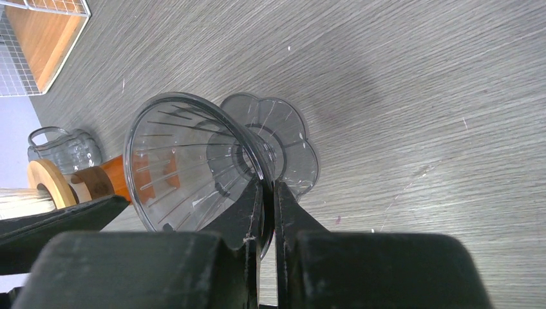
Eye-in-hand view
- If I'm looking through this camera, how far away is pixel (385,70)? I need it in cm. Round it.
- around 23 centimetres
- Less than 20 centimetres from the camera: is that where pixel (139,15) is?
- no
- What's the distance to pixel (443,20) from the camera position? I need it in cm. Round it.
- around 20 centimetres
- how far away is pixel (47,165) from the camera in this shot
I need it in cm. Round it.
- around 33 centimetres
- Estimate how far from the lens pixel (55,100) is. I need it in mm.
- around 607 millimetres
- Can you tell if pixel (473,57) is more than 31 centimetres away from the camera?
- no
